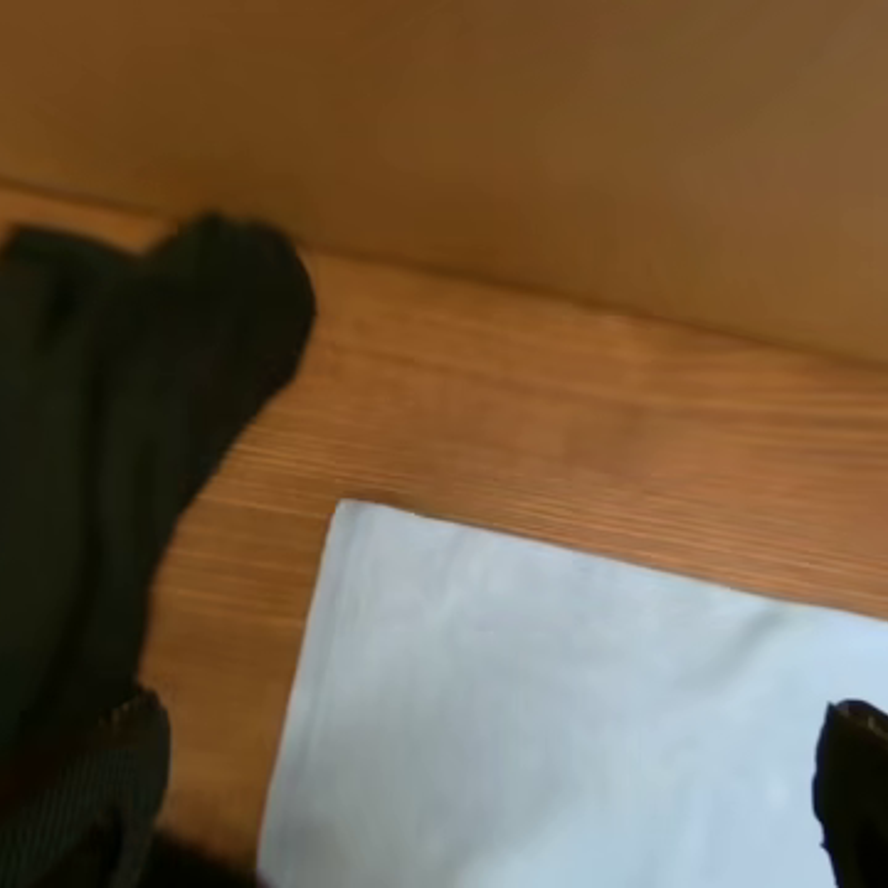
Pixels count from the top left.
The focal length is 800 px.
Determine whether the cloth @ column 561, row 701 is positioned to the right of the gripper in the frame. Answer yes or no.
yes
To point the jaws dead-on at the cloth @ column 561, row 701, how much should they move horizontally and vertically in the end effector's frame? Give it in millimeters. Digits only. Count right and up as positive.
(26, -159)
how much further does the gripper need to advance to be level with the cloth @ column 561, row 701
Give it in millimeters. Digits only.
170
